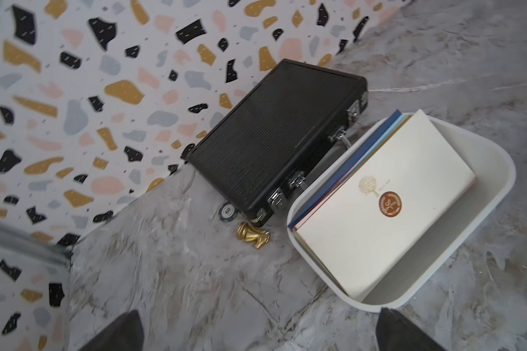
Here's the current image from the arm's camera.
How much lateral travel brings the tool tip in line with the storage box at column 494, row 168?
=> Probably 0.264 m to the right.
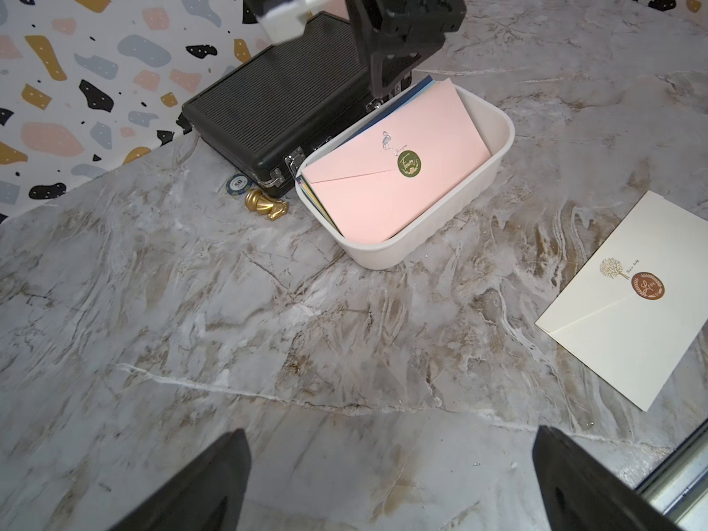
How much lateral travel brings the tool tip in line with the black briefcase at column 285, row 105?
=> Probably 0.144 m to the left.
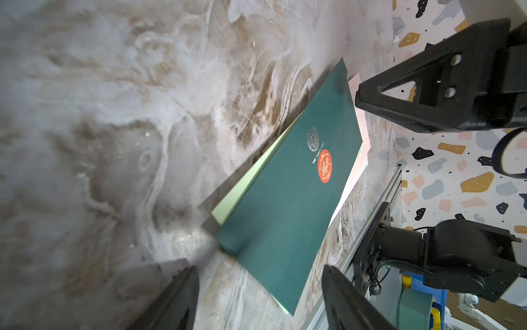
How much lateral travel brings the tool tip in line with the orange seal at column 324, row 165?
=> Probably 0.064 m to the right.
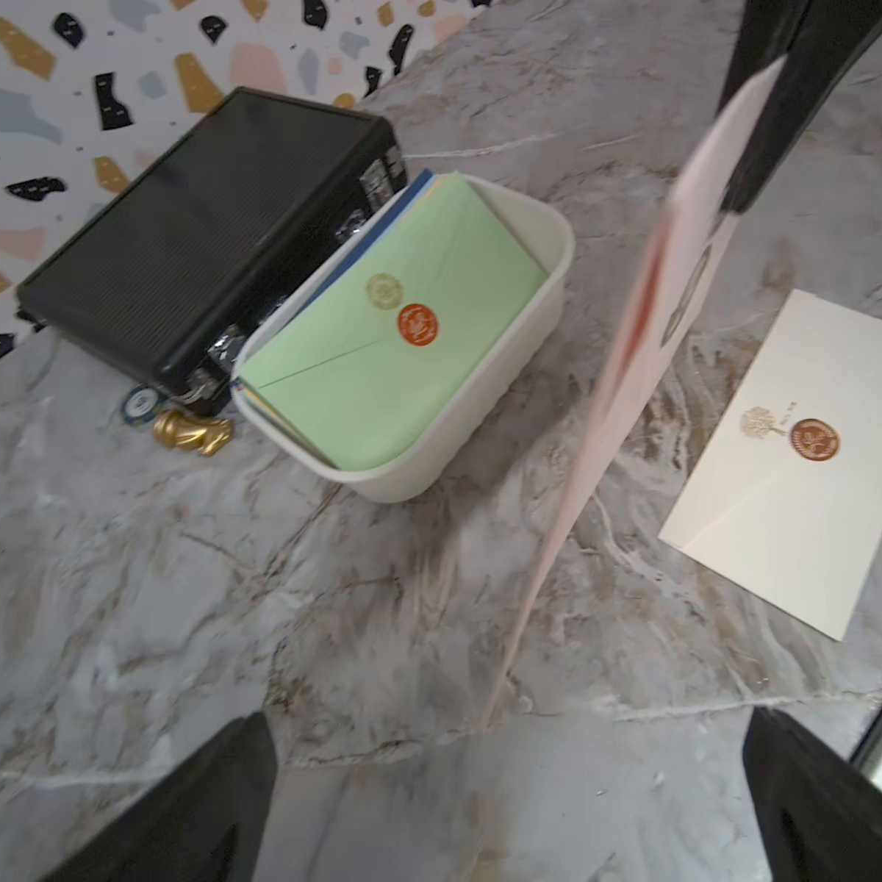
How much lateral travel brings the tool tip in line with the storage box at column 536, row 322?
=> Probably 0.020 m to the right.
